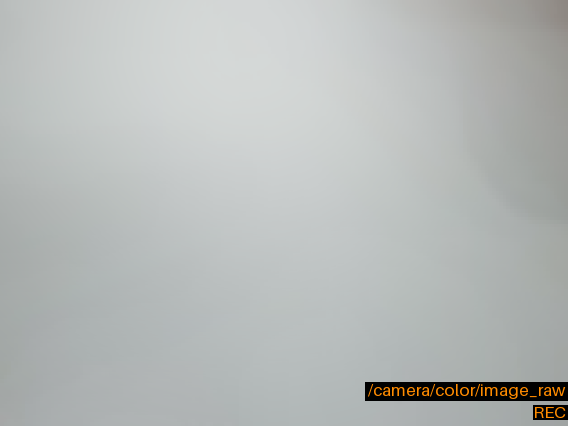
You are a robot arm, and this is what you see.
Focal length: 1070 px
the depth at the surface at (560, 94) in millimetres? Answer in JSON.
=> {"answer_mm": 422}
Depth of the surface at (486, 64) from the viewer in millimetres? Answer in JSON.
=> {"answer_mm": 430}
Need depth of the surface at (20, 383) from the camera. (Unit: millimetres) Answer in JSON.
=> {"answer_mm": 365}
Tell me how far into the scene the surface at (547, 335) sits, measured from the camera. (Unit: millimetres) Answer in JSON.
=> {"answer_mm": 372}
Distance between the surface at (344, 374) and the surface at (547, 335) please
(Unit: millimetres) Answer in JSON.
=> {"answer_mm": 71}
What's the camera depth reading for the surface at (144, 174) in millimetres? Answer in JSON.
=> {"answer_mm": 404}
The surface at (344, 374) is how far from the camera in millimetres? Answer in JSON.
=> {"answer_mm": 365}
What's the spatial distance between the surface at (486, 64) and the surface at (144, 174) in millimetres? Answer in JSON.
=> {"answer_mm": 144}
